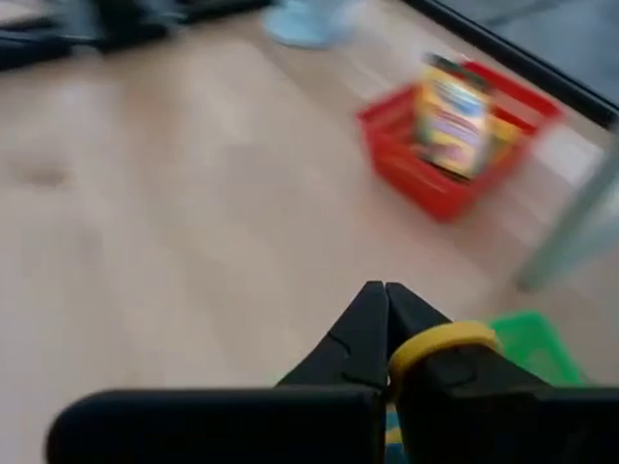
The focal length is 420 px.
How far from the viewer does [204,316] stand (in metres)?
0.29

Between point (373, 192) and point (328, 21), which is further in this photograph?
point (328, 21)

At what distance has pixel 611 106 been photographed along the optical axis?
1.349 feet

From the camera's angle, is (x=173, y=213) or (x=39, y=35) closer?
(x=173, y=213)

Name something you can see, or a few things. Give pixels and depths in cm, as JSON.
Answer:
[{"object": "yellow printed box", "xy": [450, 119], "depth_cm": 34.6}]

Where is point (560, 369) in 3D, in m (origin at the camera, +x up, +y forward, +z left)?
(-0.078, 0.224, -0.142)

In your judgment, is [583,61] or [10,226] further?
[583,61]

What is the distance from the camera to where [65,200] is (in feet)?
1.19

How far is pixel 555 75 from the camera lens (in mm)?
444

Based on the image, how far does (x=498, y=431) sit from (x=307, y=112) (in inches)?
16.19

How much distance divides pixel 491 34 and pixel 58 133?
49.9cm

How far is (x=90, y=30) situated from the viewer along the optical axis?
49.0 centimetres

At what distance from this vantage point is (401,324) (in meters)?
0.08

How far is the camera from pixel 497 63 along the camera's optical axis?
0.48 meters

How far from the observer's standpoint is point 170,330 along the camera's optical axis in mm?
286

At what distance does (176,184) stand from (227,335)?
0.15 m

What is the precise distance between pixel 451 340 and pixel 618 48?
2652 millimetres

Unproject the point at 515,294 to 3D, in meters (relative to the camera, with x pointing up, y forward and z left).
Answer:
(-0.046, 0.291, -0.150)
